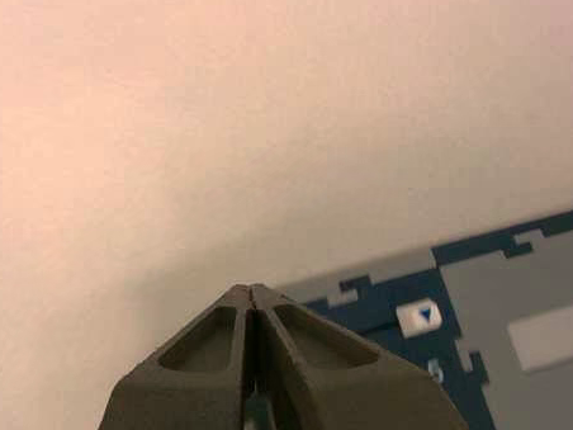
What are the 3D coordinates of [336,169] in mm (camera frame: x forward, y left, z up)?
(396, -34, 32)

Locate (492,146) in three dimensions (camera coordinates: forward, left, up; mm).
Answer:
(417, -147, 50)

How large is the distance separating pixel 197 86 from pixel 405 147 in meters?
0.156

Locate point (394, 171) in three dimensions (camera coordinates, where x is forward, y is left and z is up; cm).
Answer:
(40.2, -7.5, 3.1)

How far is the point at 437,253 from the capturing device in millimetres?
303

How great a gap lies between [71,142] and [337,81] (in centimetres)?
19.9

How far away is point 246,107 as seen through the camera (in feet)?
1.305

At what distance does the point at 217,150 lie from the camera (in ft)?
1.269

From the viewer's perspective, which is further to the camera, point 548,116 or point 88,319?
point 548,116

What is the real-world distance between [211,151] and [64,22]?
0.152 m

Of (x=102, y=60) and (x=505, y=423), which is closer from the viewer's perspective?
(x=505, y=423)

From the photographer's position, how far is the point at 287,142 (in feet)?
1.298

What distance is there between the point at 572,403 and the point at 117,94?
334 millimetres

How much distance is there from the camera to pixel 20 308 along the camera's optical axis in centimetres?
34.2

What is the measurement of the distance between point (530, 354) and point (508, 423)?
0.036 metres

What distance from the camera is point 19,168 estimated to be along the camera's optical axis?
363 mm

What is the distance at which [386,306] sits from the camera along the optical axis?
0.291 m

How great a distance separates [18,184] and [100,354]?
0.430 ft

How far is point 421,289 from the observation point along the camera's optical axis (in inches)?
11.67

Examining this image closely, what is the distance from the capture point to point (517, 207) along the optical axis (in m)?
0.408

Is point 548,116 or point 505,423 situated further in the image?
point 548,116
